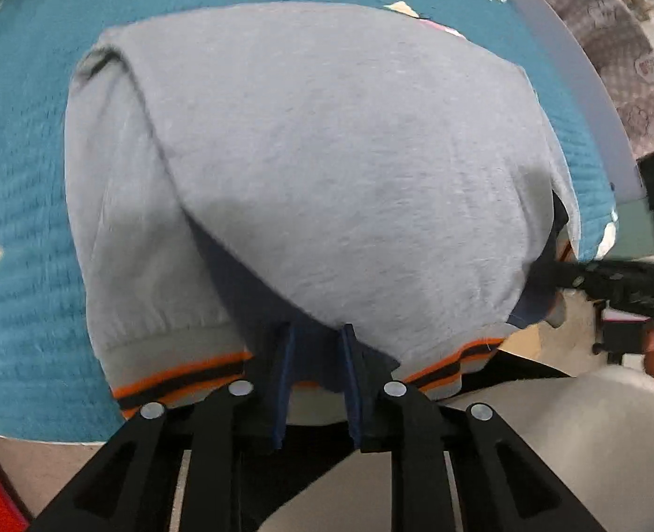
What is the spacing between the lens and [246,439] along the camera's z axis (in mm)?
63

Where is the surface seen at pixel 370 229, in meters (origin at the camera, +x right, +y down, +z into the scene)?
(0.023, -0.020, 0.151)

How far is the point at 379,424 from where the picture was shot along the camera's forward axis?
0.227ft

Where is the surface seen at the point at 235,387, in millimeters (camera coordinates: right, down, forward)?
(-27, 36, 77)

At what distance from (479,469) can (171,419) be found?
8.3 centimetres

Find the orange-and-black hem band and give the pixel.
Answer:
(184,379)

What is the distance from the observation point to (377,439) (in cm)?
6.5

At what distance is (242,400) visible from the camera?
0.236ft

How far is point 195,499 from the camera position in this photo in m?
0.039

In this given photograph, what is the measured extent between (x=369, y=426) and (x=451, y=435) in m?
0.024

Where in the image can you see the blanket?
(10, 186)

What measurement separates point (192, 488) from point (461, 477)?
0.219 ft

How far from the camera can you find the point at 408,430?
0.206 ft

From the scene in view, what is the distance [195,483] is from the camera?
43mm

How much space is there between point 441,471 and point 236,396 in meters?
0.058

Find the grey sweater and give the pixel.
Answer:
[315,158]

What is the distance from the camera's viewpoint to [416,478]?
0.156 feet
